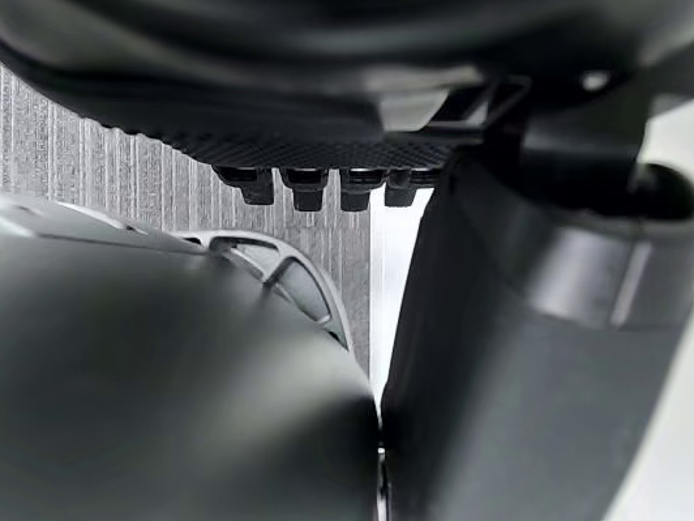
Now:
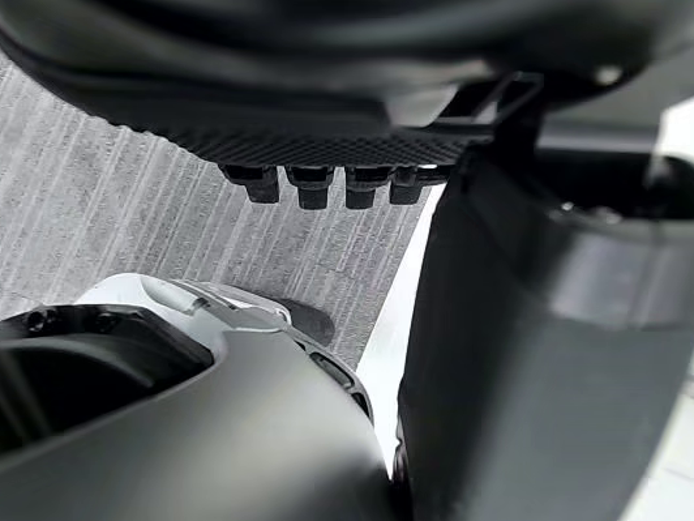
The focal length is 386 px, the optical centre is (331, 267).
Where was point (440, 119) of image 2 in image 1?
on the gripper
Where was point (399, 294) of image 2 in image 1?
[379, 220]
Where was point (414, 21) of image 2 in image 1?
moved
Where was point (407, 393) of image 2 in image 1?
on the gripper
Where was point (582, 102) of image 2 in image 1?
moved
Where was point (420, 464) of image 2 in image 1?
on the gripper
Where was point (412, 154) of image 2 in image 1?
on the gripper
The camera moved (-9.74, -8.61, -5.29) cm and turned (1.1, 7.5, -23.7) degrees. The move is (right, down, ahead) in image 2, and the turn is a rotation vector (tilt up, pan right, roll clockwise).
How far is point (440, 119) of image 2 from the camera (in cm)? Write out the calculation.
Same point in image 1: it moves with the camera, so can't triangulate
Depth ~ 6.0 cm
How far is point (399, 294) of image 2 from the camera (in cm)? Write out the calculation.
Same point in image 1: (379, 220)
Lens distortion: small
Corrected for the turn = (379, 220) rotated by (-1.1, -7.5, 23.7) degrees = (343, 240)
Parallax in x = 343 - 399 = -56 px
Pixels from centre = 343 - 331 = 12 px
Depth = (focal length * move right - pixels from centre * move ahead) / parallax = (386 * (-9.74) - 12 * (-5.29)) / (-56) = (-3759.64 - (-63.48)) / (-56) = -3696.16 / (-56) = 66.0 cm
